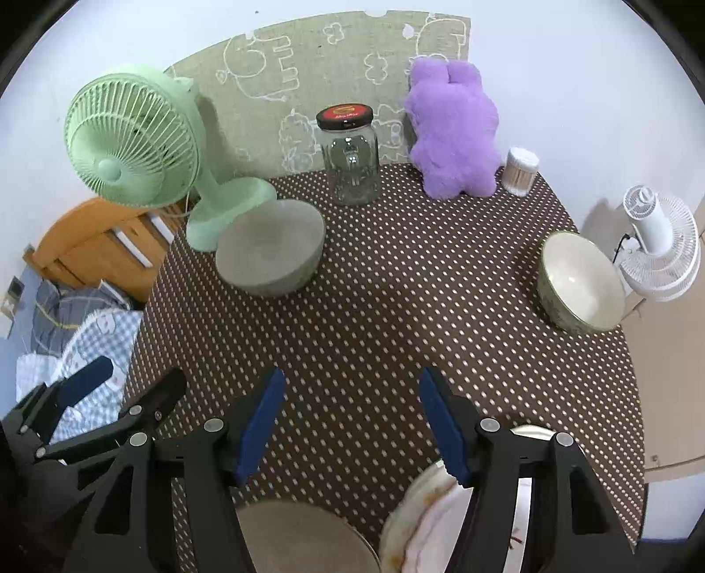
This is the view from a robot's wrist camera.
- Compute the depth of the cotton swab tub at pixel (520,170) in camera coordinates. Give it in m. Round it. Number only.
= 0.33
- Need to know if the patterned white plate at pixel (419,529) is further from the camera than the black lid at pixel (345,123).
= Nope.
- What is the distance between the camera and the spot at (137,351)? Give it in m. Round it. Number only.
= 0.30
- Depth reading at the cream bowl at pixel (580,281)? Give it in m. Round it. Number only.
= 0.24
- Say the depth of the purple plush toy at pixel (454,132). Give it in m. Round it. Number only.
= 0.29
